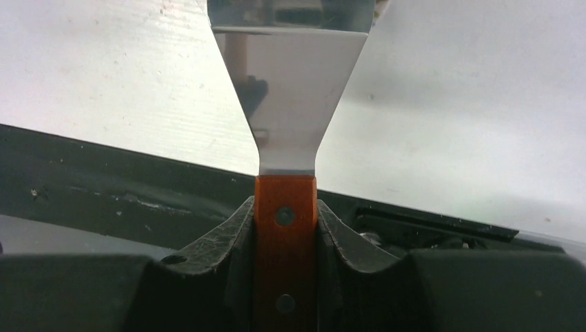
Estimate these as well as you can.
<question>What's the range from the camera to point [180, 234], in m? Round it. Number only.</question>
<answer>0.33</answer>
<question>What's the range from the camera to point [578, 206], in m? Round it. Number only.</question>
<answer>0.24</answer>
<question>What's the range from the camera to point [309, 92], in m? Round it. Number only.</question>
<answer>0.12</answer>
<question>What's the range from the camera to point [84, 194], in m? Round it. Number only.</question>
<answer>0.31</answer>
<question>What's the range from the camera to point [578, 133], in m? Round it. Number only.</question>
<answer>0.21</answer>
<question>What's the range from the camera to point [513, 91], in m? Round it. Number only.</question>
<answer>0.20</answer>
